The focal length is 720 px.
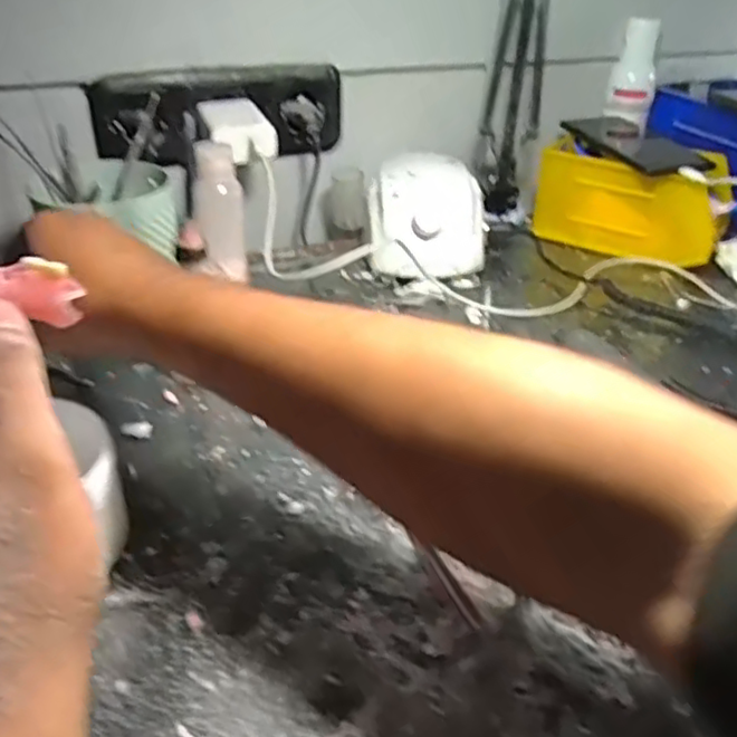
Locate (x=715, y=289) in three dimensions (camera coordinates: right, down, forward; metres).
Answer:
(0.317, -0.072, 0.661)

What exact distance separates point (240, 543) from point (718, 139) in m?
0.647

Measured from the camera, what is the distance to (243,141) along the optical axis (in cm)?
59.2

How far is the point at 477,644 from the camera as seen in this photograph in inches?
12.69

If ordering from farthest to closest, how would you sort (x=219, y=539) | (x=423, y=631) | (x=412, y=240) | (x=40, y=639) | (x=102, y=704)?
(x=412, y=240)
(x=219, y=539)
(x=423, y=631)
(x=102, y=704)
(x=40, y=639)

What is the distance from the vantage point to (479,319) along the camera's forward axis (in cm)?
58.7

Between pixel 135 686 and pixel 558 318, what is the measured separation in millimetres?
418

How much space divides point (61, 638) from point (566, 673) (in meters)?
0.216

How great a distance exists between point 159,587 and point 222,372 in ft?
0.391

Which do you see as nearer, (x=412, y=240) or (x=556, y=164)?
(x=412, y=240)

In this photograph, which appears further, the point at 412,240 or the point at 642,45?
the point at 642,45

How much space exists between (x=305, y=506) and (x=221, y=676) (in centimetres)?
10.8

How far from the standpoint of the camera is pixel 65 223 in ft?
1.209

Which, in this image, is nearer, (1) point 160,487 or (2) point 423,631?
(2) point 423,631

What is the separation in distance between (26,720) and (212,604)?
6.26 inches

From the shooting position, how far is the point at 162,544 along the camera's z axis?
0.372 meters

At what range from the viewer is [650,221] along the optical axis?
0.662 meters

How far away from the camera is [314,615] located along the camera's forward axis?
1.110 feet

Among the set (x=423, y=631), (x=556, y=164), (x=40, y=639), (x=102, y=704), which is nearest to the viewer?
(x=40, y=639)

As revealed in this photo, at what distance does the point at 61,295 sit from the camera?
0.262m

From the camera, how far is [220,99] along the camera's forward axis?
633mm

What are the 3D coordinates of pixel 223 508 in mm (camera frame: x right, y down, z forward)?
(-80, 77, 399)

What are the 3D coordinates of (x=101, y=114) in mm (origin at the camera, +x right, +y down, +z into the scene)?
(-224, -213, 604)
